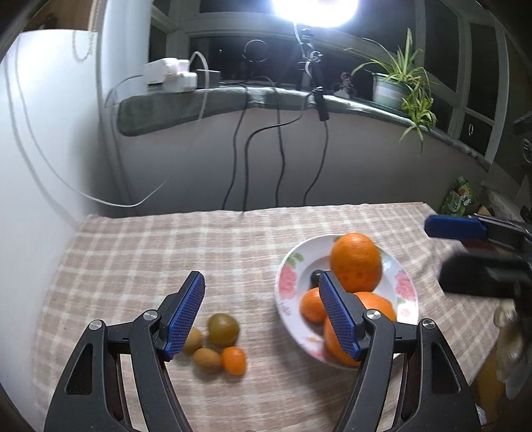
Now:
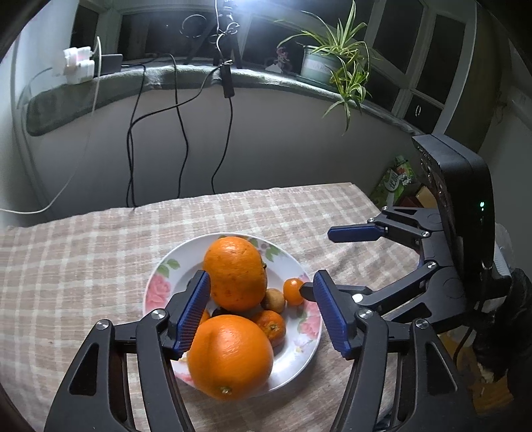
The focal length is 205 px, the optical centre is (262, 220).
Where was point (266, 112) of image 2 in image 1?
[352, 136]
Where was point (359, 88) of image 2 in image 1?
[428, 114]
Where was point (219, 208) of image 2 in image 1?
[323, 217]
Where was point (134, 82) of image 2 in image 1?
[238, 98]
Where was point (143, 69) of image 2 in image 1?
[244, 87]
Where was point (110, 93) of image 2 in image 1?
[214, 105]
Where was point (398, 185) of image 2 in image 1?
[460, 206]
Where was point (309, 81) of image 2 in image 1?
[382, 107]
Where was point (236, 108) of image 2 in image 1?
[328, 131]
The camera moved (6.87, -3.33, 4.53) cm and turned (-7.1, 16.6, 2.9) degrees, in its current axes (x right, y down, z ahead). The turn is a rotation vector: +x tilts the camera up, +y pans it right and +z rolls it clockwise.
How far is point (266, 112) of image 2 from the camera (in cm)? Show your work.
Match in image 1: (352, 136)
Lens distortion: too large to triangulate
Depth ~ 39.7 cm
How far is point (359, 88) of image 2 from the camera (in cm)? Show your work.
Match in image 1: (428, 114)
Lens distortion: too large to triangulate
Depth ~ 29.9 cm
